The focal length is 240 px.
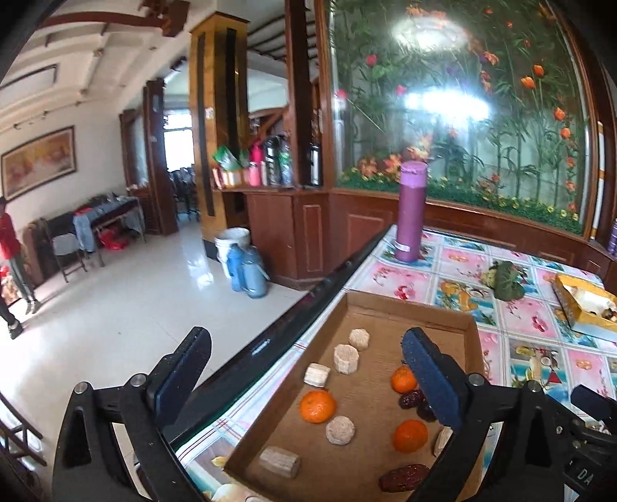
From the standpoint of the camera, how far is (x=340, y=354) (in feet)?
0.850

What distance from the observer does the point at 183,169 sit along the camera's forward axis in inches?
148.24

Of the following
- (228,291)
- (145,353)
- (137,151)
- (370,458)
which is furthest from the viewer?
(137,151)

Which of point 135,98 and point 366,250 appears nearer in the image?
point 366,250

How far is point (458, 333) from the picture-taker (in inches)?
11.50

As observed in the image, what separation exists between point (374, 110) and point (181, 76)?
12.527 ft

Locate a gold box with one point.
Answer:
(567, 305)

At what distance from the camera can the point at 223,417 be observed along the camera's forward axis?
206 mm

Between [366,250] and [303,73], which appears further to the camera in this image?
[303,73]

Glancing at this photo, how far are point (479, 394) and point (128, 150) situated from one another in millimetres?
5170

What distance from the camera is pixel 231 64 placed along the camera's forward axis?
1.551 m

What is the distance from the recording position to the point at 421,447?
0.156 metres

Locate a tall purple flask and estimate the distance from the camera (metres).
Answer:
(411, 212), 0.470 metres

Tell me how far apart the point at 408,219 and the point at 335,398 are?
0.395 meters

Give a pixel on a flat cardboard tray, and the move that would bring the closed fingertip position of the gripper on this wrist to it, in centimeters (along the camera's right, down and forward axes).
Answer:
[409,305], offset (14.9, 3.2, 19.0)

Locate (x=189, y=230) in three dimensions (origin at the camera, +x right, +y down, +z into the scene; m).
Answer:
(-1.811, -0.458, 3.323)

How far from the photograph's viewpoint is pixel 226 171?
5.730 feet

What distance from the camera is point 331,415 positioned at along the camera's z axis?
0.648 ft

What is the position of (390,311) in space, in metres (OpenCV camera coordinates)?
(0.125, 0.077, 0.338)

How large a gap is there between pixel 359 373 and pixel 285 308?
4.449 ft
